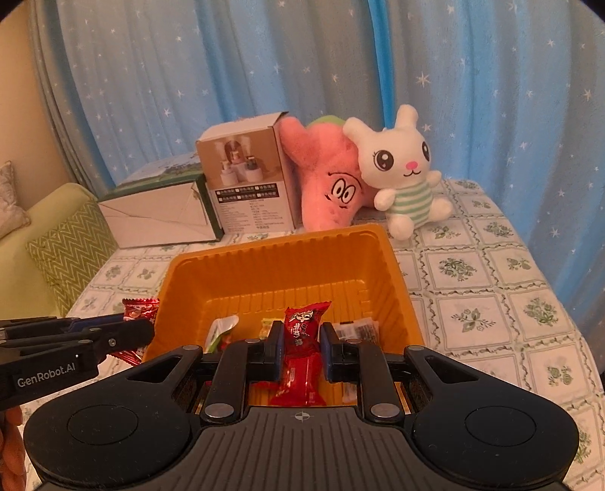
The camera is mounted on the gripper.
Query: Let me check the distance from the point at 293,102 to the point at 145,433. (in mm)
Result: 709
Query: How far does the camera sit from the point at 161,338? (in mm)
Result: 278
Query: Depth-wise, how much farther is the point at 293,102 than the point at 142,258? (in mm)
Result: 113
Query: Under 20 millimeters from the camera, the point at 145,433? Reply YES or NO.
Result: NO
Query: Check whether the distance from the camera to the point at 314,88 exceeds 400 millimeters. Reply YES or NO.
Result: YES
